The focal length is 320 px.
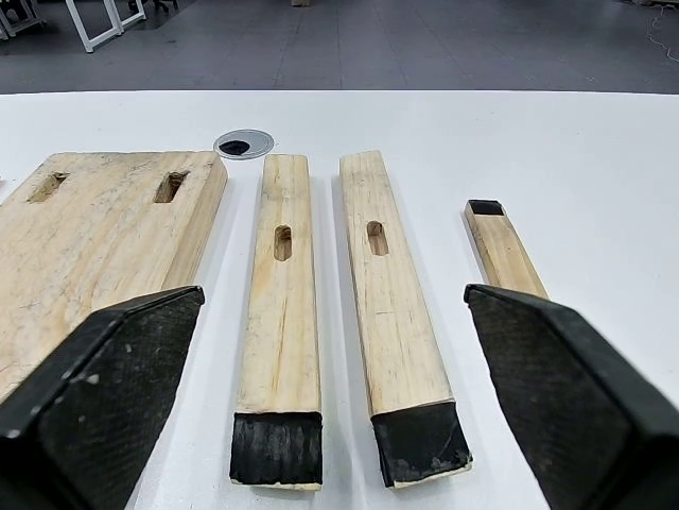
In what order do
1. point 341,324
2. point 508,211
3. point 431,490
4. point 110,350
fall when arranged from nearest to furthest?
point 110,350 < point 431,490 < point 341,324 < point 508,211

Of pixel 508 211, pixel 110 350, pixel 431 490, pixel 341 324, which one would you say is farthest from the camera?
pixel 508 211

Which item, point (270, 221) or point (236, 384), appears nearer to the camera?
point (236, 384)

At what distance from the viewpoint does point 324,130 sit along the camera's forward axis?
340 millimetres

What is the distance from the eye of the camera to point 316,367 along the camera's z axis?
5.93 inches

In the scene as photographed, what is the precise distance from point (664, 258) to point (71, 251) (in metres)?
0.39

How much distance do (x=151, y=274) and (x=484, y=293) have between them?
0.17 metres

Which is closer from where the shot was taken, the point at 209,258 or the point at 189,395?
the point at 189,395

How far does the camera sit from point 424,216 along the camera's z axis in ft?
0.82

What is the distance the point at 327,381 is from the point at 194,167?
190mm

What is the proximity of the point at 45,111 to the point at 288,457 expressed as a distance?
0.48 m

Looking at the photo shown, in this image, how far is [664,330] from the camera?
0.19 metres

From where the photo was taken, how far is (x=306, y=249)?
199 mm

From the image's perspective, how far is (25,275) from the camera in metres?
0.18

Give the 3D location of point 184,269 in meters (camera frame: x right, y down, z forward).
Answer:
(-0.092, -0.004, 0.195)

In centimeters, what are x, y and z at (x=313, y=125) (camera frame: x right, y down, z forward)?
(-2.5, -16.0, 34.6)

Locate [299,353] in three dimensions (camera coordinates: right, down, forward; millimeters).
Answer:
(-18, 37, 154)

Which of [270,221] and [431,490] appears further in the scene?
[270,221]

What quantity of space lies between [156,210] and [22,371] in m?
0.11

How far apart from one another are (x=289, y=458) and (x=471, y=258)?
168 millimetres

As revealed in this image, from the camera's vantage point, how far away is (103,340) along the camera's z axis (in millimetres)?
61

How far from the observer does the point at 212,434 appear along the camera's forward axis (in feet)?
0.49

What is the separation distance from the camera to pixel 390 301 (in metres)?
0.17
